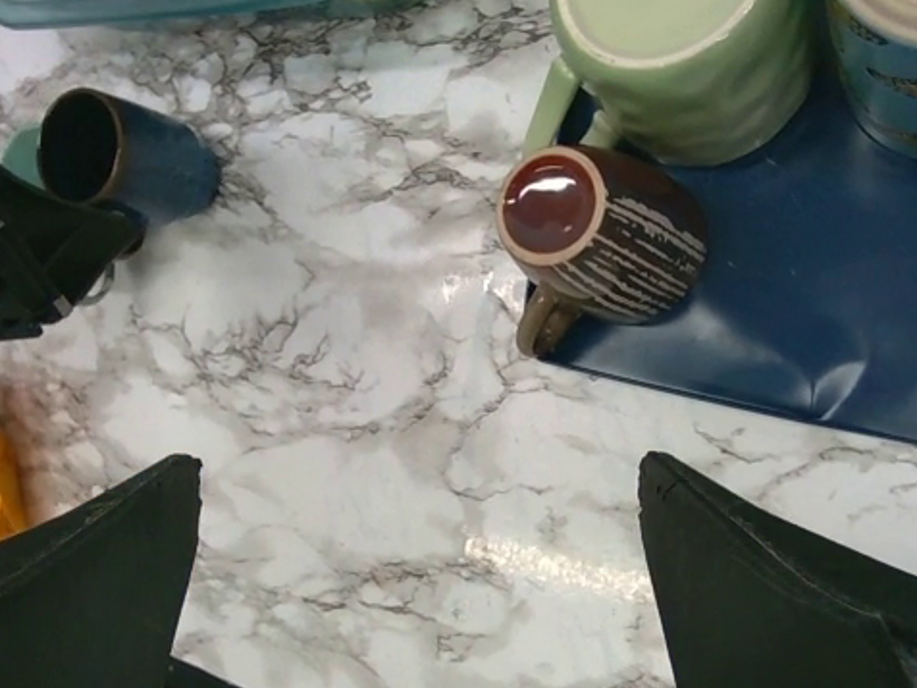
Q1. Suppose the pale green mug is slid to the right in the camera's view while the gripper stays still. Relative to the gripper, is the pale green mug moving away from it or toward it?
A1. away from it

Q2. If every pixel's x were replaced by width minus x, which side would the tray at (877, 293) land on, left or right?
A2. left

Q3. Would the pale green mug have to move rightward in the picture to reach its centre?
A3. no

